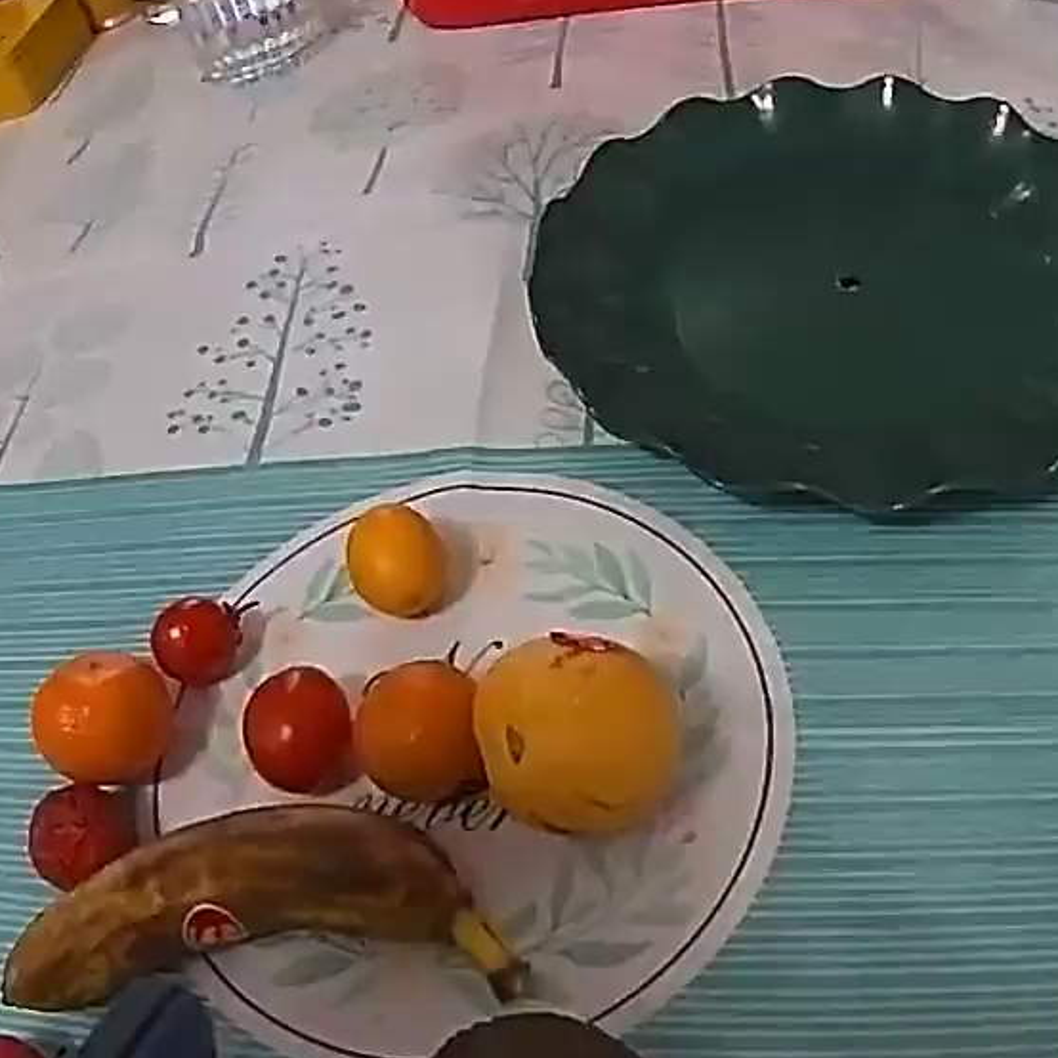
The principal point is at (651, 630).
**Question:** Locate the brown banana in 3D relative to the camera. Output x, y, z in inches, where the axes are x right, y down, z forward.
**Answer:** (-4.1, 2.2, 11.6)

